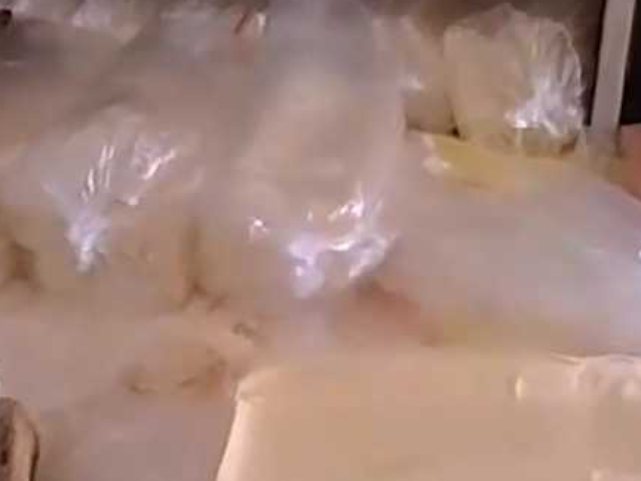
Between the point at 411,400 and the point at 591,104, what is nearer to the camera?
the point at 411,400

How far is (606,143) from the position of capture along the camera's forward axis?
893mm

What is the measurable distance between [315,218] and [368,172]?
70 mm

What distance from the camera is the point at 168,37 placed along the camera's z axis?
0.924m

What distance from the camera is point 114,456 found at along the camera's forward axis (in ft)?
2.061

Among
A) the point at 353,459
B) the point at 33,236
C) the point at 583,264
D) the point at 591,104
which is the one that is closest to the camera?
the point at 353,459

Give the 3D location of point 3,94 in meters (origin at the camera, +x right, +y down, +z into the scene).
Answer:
(-0.282, -0.131, 0.849)

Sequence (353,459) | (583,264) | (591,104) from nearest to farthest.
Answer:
(353,459) → (583,264) → (591,104)

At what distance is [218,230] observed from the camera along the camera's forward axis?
773 mm

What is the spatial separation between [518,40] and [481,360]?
14.76 inches

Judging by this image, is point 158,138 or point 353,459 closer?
point 353,459

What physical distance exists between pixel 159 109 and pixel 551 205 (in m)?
0.337

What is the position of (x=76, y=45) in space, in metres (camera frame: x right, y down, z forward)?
(-0.243, -0.195, 0.945)

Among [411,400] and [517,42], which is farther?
[517,42]

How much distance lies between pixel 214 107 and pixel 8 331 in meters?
0.258

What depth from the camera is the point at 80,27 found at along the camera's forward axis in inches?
38.20

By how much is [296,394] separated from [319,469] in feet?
0.204

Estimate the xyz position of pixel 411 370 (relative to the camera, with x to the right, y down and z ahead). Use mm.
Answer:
(59, 83, 639)

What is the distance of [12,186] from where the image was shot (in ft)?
2.597

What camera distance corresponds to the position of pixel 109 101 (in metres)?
0.784

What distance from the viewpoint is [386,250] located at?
753 millimetres

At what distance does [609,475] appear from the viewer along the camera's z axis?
56.8cm

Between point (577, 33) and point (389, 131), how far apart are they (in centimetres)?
20.2
